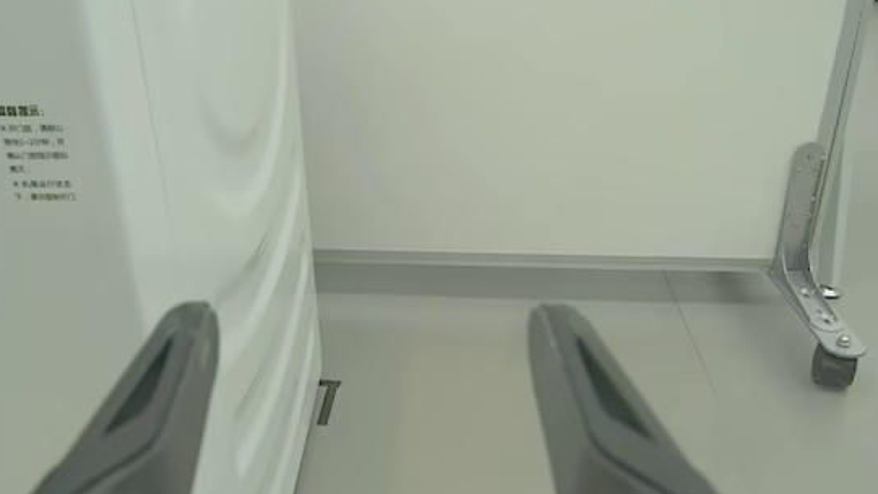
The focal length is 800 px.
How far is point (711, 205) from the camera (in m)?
0.969
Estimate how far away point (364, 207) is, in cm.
103.3
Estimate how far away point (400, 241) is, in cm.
105.0
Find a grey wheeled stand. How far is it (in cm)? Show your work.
Position in the image: (836, 358)
Opposite edges: (790, 167), (831, 388)
Size in pixels = √((831 − 790)² + (388 − 167)²) = 225 px
Physical size ≈ 26.5 cm
Depth = focal length × physical size ÷ size in pixels = 800 × 26.5 ÷ 225 = 94.2 cm
